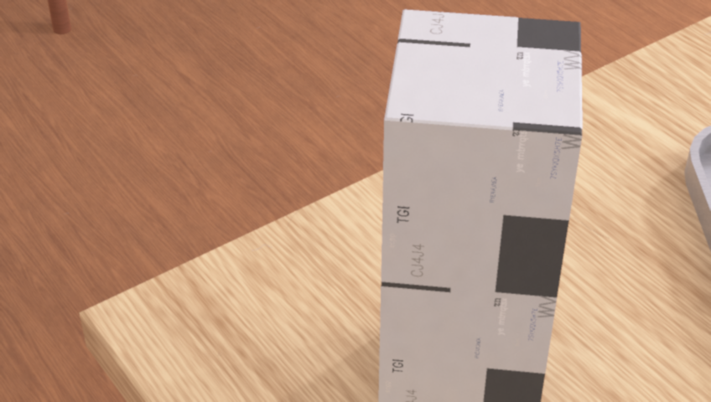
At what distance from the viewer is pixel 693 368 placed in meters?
0.615

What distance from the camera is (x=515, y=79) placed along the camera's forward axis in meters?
0.474

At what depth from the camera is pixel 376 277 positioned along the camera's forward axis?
660 millimetres

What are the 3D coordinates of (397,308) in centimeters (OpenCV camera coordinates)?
(1.7, 4.4, 52.3)

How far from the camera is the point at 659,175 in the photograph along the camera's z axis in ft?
2.365

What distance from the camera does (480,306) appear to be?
1.692ft

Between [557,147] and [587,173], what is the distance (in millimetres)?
273

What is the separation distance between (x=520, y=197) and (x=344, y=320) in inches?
7.40

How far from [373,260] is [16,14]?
1.477m

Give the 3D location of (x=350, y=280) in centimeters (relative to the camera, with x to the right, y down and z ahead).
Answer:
(-0.3, 4.2, 65.9)

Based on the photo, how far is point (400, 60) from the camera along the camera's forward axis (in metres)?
0.483

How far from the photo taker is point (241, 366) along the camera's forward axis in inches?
24.24

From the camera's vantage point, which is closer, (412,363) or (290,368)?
(412,363)

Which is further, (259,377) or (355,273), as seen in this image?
(355,273)

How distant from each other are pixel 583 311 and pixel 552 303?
0.139 metres

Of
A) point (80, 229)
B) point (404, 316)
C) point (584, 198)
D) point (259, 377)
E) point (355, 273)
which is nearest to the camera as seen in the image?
point (404, 316)

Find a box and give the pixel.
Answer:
(475, 203)

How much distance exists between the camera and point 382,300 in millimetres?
520
